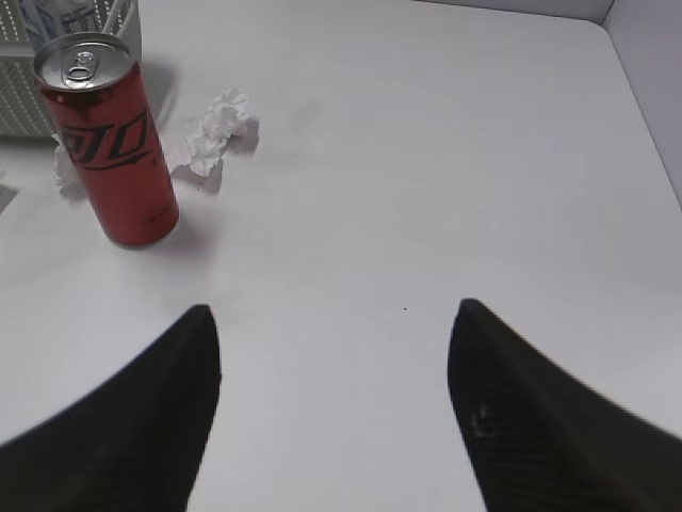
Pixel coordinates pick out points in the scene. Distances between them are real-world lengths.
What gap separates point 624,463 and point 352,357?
0.278 meters

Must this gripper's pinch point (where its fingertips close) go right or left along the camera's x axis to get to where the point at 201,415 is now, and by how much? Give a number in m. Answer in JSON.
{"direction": "left", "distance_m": 0.027}

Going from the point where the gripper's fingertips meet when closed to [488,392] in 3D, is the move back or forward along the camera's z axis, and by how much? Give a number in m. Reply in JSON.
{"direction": "back", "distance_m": 0.024}

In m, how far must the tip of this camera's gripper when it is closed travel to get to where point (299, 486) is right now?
0.198

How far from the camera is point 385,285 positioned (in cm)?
37.1

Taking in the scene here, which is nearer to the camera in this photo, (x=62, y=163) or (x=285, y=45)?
(x=62, y=163)

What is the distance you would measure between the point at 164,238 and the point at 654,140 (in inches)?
17.44

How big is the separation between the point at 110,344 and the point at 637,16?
583mm

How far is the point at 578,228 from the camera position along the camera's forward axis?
0.415 m

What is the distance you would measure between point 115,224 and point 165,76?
0.212 metres

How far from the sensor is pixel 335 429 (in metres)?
0.304

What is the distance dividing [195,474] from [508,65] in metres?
0.543

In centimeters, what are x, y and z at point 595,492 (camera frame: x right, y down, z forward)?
(2.9, 2.9, 6.0)

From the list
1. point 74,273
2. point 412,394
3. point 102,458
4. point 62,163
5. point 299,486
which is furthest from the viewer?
point 62,163

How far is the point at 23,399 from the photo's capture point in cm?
30.6

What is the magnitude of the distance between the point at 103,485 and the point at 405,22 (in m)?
0.606

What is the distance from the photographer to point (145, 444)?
3.05 inches

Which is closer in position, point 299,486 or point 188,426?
point 188,426

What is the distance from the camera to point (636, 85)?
53.5 centimetres

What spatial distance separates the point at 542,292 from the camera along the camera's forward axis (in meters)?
0.374

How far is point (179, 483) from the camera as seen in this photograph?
0.094 metres

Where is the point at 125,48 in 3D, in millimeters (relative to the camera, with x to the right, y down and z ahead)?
(-123, -106, 298)

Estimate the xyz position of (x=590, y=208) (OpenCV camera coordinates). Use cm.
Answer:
(20.2, -2.3, 43.0)

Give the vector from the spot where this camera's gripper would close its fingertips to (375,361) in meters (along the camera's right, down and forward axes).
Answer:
(0.022, 0.054, 0.212)

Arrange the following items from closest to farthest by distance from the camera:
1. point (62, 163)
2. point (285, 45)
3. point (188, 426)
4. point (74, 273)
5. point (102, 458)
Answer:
point (102, 458) < point (188, 426) < point (74, 273) < point (62, 163) < point (285, 45)

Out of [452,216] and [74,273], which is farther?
[452,216]

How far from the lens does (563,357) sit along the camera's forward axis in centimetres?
34.2
